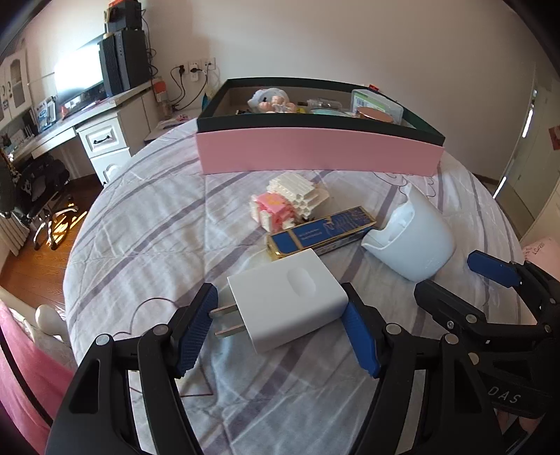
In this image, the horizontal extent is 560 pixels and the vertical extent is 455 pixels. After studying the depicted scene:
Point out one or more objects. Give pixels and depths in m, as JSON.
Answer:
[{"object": "white charger", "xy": [288, 303], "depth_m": 0.094}, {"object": "pink box", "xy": [315, 154], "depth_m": 0.200}]

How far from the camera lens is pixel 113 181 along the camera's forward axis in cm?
20.2

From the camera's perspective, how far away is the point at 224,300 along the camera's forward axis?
0.382 ft

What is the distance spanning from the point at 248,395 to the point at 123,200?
197 millimetres

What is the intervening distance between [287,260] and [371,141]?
160 millimetres

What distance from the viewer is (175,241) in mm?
144

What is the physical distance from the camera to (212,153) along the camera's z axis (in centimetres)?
19.0

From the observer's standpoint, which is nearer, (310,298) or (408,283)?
(310,298)

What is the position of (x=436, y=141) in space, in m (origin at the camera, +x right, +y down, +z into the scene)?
(0.192, -0.105, 0.186)

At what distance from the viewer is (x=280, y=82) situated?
328 mm

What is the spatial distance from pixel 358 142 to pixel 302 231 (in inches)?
4.78

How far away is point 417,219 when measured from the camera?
105 mm

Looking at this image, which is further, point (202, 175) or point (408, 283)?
point (202, 175)

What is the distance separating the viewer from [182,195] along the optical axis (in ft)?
0.582

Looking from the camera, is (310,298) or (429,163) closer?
(310,298)

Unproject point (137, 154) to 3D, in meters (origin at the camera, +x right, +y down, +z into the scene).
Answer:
(-0.191, -0.105, 0.242)

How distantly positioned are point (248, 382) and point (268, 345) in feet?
0.076

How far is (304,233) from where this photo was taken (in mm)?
137
